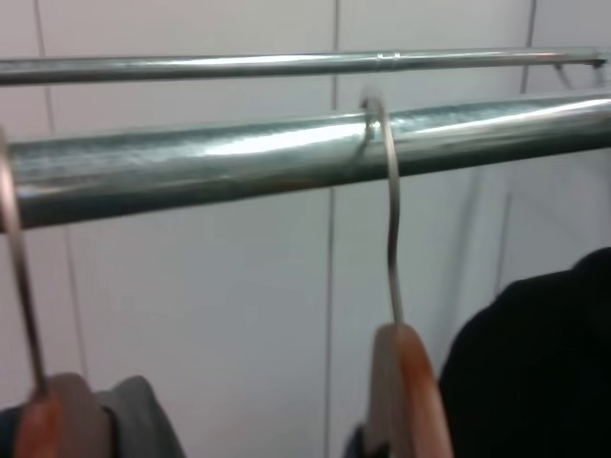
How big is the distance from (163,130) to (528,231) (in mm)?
1113

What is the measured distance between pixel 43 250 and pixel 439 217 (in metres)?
0.697

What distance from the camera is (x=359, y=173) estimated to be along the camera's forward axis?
21.4 centimetres

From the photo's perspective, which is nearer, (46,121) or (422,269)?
(46,121)

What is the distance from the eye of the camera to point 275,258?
966 mm

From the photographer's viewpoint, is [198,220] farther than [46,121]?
Yes

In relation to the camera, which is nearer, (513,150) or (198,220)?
(513,150)

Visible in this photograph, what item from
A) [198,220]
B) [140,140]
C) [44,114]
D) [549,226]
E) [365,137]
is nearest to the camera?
[140,140]

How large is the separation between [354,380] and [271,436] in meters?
0.191

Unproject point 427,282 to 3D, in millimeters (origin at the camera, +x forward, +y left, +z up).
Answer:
(1168, -245, -94)

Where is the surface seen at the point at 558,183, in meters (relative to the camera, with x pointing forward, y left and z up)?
(1.100, -0.473, 0.098)

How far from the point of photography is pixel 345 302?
106.6cm

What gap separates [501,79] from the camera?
3.278ft

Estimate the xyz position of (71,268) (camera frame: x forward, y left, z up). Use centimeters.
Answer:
(82.5, 32.7, -4.6)

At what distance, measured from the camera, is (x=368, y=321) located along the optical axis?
43.79 inches

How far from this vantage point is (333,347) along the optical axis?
1.089 m

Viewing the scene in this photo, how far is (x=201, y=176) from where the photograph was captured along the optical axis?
18.2 cm

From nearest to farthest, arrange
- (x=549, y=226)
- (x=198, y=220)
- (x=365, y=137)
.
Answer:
(x=365, y=137)
(x=198, y=220)
(x=549, y=226)

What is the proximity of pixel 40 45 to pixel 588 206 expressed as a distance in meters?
0.916

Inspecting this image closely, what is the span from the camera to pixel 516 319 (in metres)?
0.548

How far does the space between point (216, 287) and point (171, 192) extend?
0.765 m

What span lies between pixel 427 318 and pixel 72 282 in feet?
2.285

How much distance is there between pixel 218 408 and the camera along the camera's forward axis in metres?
1.019
